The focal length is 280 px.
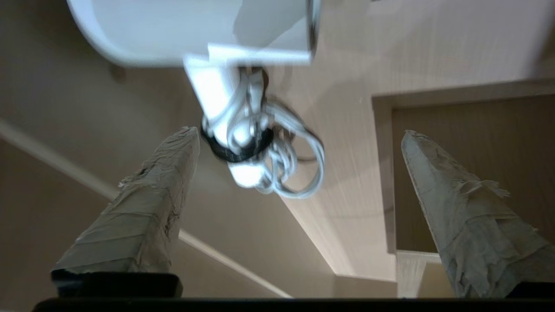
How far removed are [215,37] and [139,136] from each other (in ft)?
0.381

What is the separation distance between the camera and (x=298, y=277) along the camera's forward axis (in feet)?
1.681

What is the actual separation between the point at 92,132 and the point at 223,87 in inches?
3.52

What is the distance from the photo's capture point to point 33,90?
0.496ft

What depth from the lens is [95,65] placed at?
18.0 centimetres

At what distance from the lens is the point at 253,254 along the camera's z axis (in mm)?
361

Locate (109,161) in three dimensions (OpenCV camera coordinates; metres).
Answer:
(-0.116, 0.003, 0.190)

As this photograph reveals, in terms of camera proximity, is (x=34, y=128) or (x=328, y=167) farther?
(x=328, y=167)

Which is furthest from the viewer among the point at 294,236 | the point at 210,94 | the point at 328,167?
the point at 294,236

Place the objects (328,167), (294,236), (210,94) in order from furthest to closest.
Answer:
(294,236)
(328,167)
(210,94)

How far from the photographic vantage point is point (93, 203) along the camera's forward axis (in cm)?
18.5

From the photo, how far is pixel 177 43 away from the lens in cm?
13.6

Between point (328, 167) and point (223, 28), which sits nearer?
point (223, 28)

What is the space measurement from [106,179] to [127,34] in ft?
0.331

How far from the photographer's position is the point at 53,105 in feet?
0.524

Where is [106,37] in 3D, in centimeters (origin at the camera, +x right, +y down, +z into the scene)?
(-8.7, -6.0, 13.9)

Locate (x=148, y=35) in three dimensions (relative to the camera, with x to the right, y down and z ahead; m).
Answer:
(-0.064, -0.059, 0.136)

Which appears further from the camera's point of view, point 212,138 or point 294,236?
point 294,236

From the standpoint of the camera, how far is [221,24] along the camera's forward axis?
0.126 meters

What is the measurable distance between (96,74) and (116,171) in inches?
2.57

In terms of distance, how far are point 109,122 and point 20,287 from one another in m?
0.105

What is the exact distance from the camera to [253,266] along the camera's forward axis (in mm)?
362

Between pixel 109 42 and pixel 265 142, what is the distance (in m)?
0.128
